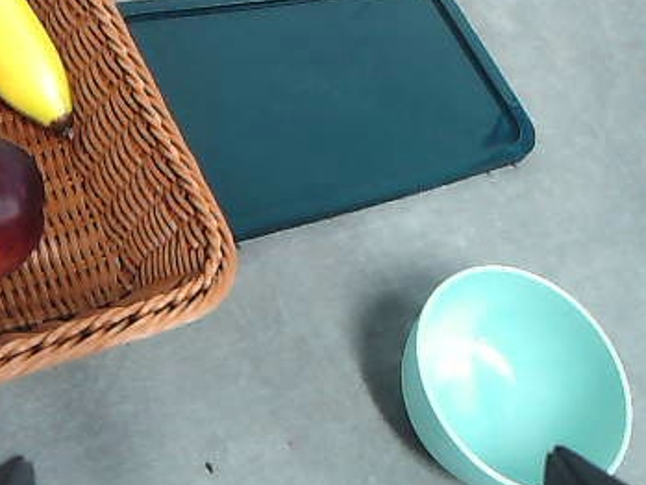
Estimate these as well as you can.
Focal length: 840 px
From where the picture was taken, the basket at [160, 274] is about 38.8 centimetres away.
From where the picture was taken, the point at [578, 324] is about 45.1 centimetres away.
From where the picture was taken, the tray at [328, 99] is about 52.8 centimetres away.
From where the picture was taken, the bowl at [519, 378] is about 47.0 centimetres away.
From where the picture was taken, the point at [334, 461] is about 41.2 centimetres away.
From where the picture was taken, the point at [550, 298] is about 45.2 centimetres away.
